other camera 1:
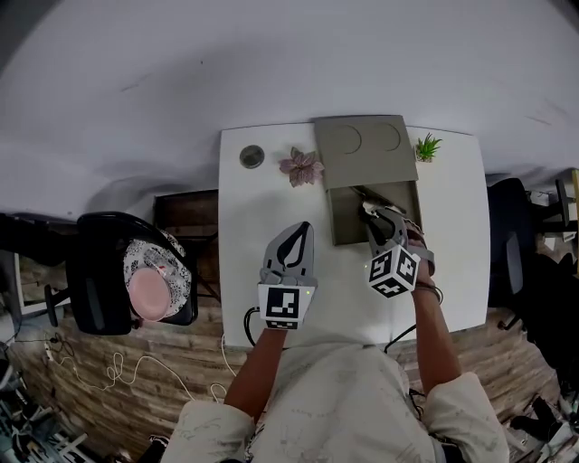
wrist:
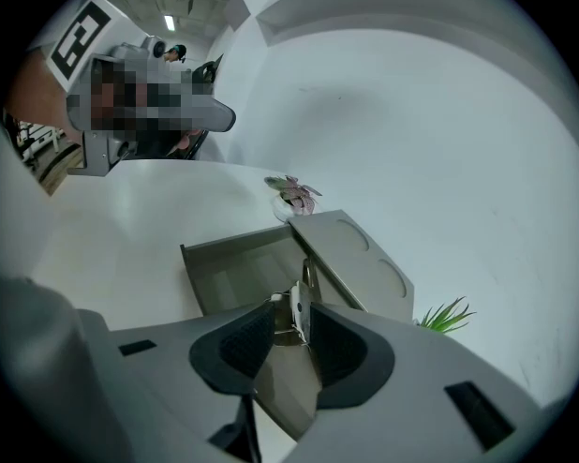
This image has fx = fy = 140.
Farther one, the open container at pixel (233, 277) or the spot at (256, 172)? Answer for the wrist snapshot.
the spot at (256, 172)

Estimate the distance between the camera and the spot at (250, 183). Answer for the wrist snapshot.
33.1 cm

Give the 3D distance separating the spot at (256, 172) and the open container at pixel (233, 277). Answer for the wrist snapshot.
32.8 cm

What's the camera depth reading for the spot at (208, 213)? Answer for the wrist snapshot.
21.2 cm

